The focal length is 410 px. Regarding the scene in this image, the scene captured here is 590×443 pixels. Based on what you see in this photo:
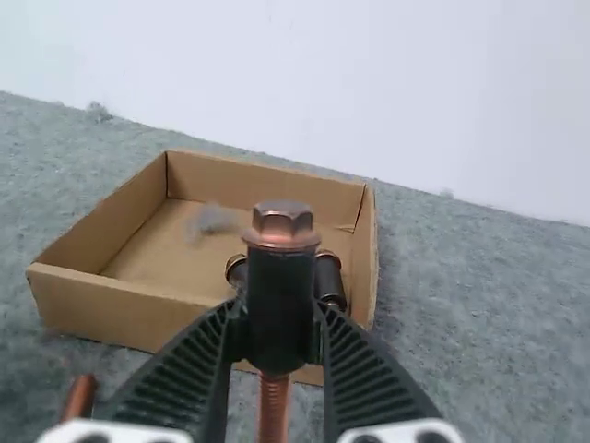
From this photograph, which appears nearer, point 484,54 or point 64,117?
point 484,54

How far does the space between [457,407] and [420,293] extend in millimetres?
81

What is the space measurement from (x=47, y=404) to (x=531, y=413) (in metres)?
0.22

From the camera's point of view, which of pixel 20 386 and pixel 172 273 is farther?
pixel 172 273

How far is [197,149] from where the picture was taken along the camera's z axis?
1.453 feet

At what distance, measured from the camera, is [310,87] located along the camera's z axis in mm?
405

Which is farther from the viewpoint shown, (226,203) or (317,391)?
(226,203)

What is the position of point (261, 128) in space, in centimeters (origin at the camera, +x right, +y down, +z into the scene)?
(-4.5, -9.9, 44.2)

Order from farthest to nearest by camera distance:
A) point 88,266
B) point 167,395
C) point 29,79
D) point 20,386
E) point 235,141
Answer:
point 29,79, point 235,141, point 88,266, point 20,386, point 167,395

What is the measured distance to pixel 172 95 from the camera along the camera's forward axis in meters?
0.46

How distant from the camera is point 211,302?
184 millimetres

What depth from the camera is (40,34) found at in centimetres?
48.7

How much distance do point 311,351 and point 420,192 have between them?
0.32m

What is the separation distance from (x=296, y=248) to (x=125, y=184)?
20.4cm

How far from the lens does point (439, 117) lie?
37.7cm

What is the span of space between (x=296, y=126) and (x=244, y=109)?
2.35 inches

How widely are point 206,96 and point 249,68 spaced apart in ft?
0.20

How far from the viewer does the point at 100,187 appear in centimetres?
34.5

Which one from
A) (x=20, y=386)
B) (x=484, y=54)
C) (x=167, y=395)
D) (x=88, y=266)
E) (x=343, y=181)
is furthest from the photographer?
(x=484, y=54)

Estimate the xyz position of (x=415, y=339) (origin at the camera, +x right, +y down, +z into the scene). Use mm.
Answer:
(63, 66, 234)

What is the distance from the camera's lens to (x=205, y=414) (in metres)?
0.08

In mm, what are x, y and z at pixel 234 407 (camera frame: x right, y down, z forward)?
(-31, 84, 188)

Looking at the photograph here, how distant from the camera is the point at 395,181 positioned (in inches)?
16.43
